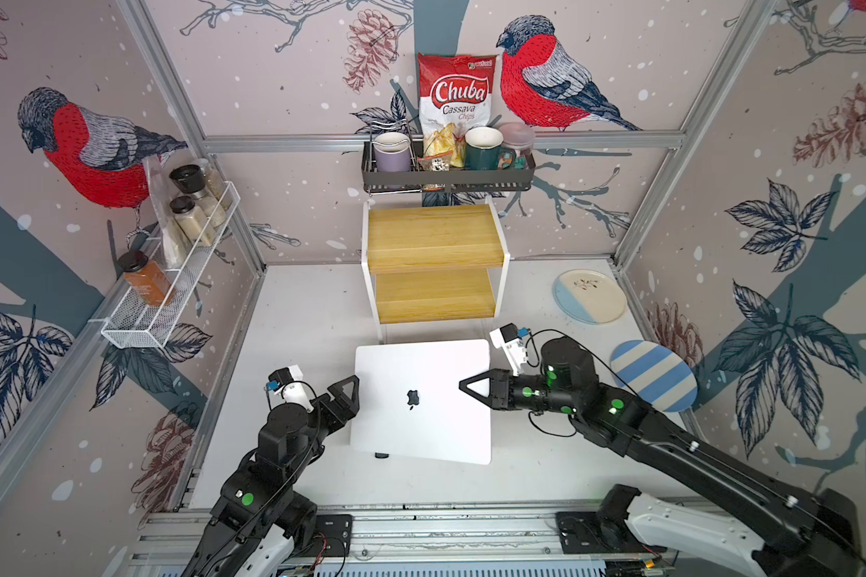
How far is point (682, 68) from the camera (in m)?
0.85
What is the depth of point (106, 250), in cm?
69.0
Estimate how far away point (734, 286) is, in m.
0.83
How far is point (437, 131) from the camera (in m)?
0.84
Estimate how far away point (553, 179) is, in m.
1.09
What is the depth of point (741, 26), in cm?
76.7
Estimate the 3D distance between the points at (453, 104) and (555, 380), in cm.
60.0
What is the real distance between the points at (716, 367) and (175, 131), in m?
1.38
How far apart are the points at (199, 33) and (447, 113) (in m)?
0.54
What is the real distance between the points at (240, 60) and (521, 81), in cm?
62.5
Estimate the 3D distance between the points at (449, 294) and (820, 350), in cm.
68.1
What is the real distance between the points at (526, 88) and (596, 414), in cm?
74.6
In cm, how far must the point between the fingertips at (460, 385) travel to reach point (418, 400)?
9.7
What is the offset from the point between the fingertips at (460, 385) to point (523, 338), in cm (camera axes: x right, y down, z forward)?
10.9, -8.8, -1.9
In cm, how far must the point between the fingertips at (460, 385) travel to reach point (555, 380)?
18.5
